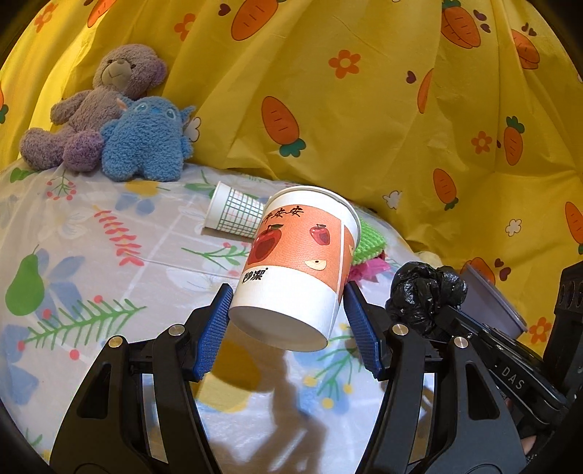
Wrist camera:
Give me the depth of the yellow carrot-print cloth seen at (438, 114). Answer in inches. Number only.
19.5
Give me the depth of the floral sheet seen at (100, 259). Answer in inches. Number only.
6.7
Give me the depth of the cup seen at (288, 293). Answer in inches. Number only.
3.6
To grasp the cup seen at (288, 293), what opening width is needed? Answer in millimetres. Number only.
52
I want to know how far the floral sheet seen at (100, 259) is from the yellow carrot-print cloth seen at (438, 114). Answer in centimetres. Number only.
83.0
